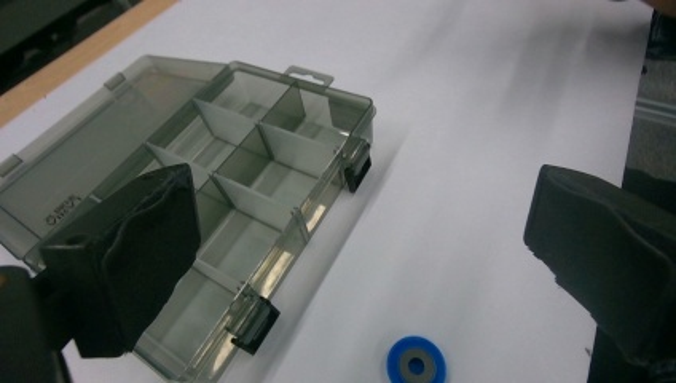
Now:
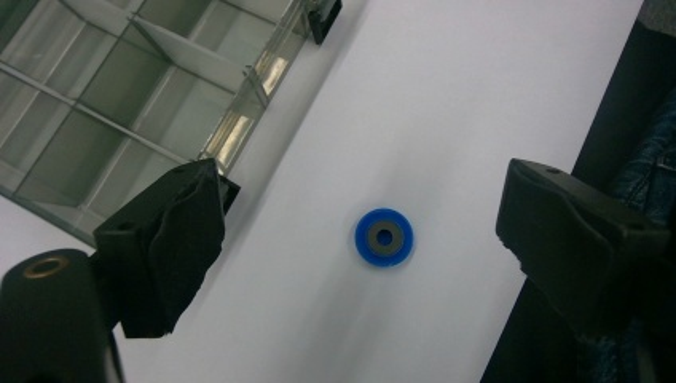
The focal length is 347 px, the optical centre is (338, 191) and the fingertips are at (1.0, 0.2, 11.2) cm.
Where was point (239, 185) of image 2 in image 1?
[279, 311]
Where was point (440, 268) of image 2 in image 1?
out of view
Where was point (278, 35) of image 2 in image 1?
[319, 185]
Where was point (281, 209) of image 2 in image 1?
[316, 336]
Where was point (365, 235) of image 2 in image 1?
[397, 363]
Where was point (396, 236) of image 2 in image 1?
[428, 366]
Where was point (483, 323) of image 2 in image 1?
out of view
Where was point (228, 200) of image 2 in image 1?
[268, 324]
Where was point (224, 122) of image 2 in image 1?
[271, 252]
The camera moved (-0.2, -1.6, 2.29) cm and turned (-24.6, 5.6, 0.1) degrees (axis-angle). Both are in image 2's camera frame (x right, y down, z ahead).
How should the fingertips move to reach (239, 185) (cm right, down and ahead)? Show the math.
Match in image 1: (279, 311)
Lens distortion: small
Corrected for the turn = (279, 311) rotated by (24.6, -5.6, -0.1) degrees = (247, 158)
Disparity in y = 158 - 185 = -27 px
Pixels from centre = 158 - 191 = -33 px
Depth = (focal length * move down - pixels from centre * move ahead) / disparity = (347 * (-1.6) - (-33) * 2.29) / (-27) = (-555.2 - (-75.57)) / (-27) = -479.63 / (-27) = 17.8 cm
Right of the camera = (x - centre x) * depth / focal length = (239 - 338) * 17.8 / 347 = -5.1 cm
Down from the camera = (y - centre y) * depth / focal length = (185 - 191) * 17.8 / 347 = -0.3 cm
Offset = (right, down, depth) - fingertips = (-5.1, -0.3, 17.8) - (1.0, 0.2, 11.2) = (-6.1, -0.5, 6.6) cm
If I closed now, would that point be between the fingertips? no
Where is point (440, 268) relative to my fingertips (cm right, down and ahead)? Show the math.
Match in image 1: out of view, so can't triangulate
Estimated depth ~ 17.7 cm
Right of the camera = (x - centre x) * depth / focal length = (440 - 338) * 17.7 / 347 = 5.2 cm
Down from the camera = (y - centre y) * depth / focal length = (268 - 191) * 17.7 / 347 = 3.9 cm
Offset = (right, down, depth) - fingertips = (5.2, 3.9, 17.7) - (1.0, 0.2, 11.2) = (4.2, 3.7, 6.5) cm
If I closed now, would that point be between the fingertips? no
